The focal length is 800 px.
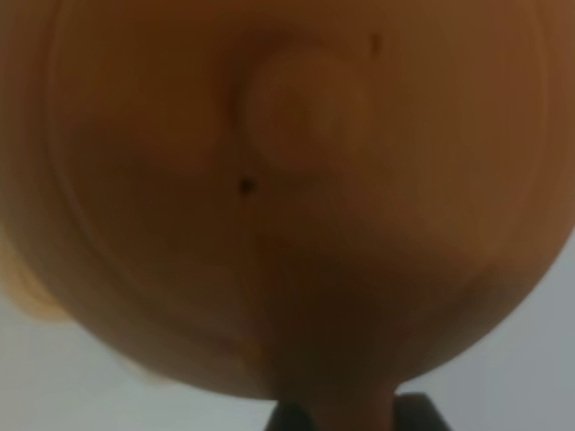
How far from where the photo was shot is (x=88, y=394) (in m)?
0.258

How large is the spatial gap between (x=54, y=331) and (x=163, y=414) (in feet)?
0.293

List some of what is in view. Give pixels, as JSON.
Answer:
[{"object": "lid", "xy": [308, 105]}, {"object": "brown teapot", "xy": [159, 106]}]

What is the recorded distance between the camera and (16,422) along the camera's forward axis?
0.777 feet

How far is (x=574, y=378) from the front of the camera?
0.406 metres

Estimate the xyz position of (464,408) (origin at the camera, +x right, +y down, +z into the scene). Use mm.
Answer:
(95, 103, 428)

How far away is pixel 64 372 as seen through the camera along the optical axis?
242 millimetres

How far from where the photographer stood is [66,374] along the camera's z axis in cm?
24.3

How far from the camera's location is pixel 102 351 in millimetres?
251

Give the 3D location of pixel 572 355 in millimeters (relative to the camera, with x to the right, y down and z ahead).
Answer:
(144, 71, 404)

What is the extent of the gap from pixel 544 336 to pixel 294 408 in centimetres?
32.5

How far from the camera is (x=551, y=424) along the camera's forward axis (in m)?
0.413

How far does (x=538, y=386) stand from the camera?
410 millimetres
